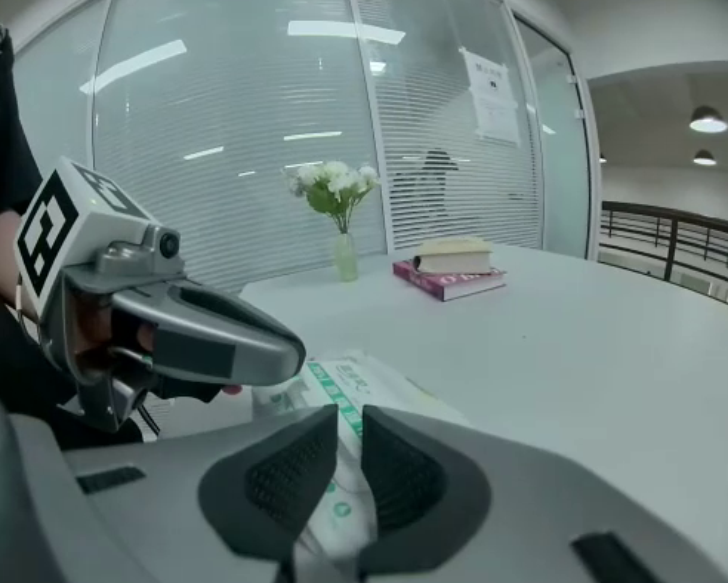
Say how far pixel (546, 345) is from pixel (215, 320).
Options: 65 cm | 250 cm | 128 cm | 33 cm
33 cm
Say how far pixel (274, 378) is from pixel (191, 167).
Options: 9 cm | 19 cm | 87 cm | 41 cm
87 cm
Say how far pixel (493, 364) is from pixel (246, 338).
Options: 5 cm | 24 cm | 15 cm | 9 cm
24 cm
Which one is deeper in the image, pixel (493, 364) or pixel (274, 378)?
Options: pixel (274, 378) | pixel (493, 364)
pixel (493, 364)
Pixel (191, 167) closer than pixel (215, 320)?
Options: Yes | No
No
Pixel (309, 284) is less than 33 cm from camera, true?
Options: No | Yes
No
